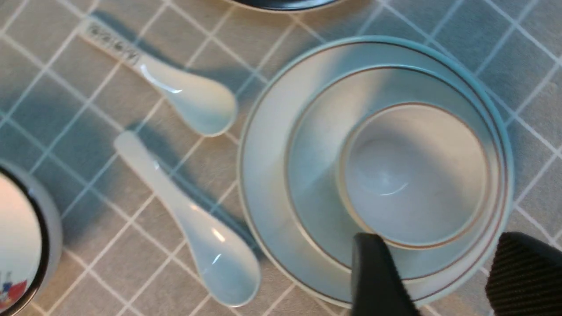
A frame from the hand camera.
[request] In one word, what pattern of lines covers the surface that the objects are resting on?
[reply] Grid
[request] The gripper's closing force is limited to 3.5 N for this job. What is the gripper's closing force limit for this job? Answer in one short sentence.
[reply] The closing force limit is 3.5 N.
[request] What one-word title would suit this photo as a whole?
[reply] Tableware
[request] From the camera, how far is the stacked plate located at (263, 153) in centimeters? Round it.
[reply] Maybe 26 centimetres.
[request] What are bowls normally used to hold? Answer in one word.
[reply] Food
